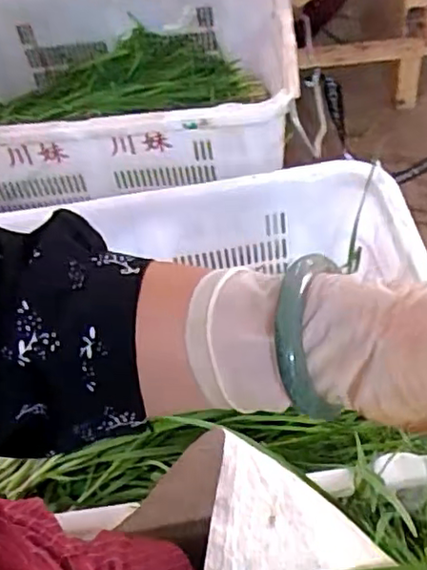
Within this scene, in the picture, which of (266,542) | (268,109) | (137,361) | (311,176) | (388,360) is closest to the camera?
(388,360)

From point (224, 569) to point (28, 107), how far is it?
3.808ft

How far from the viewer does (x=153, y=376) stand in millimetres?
309

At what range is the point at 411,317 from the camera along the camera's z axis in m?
0.211

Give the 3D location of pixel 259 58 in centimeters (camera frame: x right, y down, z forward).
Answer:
(9.4, -43.1, 131.0)

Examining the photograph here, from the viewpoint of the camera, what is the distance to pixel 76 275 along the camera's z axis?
30.1cm

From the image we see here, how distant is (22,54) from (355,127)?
2.410ft

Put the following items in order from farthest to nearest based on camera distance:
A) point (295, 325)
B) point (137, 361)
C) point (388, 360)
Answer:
point (137, 361)
point (295, 325)
point (388, 360)

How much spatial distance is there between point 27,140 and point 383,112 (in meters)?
0.881

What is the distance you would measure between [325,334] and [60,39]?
4.225 feet

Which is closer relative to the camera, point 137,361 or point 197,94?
point 137,361

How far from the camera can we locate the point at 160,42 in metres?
1.359

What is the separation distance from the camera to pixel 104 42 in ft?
4.413

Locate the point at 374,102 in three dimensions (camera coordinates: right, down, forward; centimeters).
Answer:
(39.0, -42.9, 158.5)

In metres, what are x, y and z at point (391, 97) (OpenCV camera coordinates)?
(0.428, -0.438, 1.576)

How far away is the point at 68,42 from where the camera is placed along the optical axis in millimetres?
1370

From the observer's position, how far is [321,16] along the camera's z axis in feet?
5.789

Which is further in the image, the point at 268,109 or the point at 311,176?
the point at 268,109

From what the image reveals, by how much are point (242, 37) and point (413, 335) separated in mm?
1188

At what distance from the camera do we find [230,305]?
0.879ft

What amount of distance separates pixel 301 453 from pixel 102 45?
0.977 metres

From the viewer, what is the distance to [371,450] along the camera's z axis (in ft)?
2.091

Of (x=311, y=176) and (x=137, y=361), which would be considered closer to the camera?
(x=137, y=361)
